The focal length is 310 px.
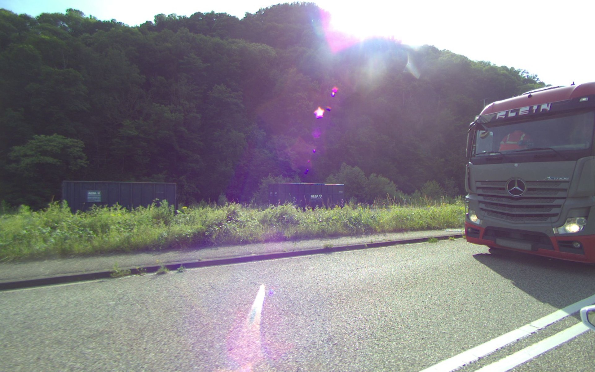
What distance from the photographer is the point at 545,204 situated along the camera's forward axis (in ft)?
21.7

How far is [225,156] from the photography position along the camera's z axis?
76124 millimetres

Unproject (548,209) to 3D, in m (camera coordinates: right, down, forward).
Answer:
(5.33, 0.44, 6.53)

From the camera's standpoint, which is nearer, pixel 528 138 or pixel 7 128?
pixel 528 138

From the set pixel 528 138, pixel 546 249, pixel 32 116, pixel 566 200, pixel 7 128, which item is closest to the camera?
pixel 566 200

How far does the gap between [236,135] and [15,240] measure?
75.3 meters

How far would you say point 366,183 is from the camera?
1837 inches

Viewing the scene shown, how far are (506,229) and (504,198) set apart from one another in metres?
0.69

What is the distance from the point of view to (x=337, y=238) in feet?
25.8

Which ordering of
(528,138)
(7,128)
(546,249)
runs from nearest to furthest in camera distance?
(546,249)
(528,138)
(7,128)

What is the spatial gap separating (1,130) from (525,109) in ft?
282

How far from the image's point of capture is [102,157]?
2630 inches

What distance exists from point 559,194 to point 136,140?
2828 inches

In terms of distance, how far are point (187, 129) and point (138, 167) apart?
48.8 feet

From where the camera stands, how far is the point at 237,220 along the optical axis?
27.3ft

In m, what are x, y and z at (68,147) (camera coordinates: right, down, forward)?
(-43.07, -7.36, 56.90)

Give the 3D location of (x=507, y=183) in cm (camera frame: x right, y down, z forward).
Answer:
(493, -10, 724)

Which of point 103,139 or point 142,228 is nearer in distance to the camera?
point 142,228

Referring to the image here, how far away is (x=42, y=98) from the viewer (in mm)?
59524

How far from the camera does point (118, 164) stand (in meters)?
68.6

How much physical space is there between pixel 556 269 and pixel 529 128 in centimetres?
404

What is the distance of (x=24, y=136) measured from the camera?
190 feet

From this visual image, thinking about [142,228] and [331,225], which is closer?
[142,228]
